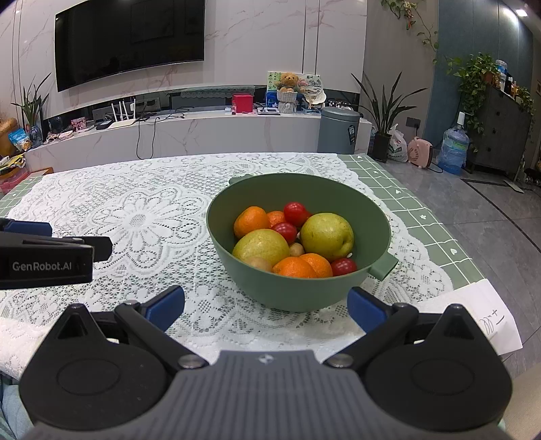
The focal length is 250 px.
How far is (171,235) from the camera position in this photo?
14.20 inches

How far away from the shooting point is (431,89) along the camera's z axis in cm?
170.7

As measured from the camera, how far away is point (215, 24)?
1309mm

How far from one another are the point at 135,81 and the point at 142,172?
4.829 feet

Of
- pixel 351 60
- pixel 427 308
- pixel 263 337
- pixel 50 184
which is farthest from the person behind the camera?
pixel 351 60

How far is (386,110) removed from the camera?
1.65 meters

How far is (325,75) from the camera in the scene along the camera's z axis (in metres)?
1.64

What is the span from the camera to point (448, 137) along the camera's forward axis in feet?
5.70

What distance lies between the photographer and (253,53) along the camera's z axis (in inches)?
58.72

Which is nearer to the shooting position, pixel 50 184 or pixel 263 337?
pixel 263 337

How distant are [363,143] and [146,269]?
5.942ft

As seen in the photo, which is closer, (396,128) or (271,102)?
(271,102)

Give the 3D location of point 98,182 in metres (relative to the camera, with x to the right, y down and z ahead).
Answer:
(-0.406, -0.109, 0.509)

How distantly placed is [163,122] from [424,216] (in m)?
1.58

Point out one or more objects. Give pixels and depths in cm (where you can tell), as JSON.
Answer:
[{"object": "green mat", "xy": [406, 200], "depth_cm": 47.2}, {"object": "table", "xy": [423, 203]}]

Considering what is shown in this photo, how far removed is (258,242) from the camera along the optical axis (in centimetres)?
26.0

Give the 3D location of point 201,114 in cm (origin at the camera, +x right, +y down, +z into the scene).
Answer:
(-44.8, -77.7, 158.7)

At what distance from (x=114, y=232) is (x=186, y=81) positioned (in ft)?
5.34
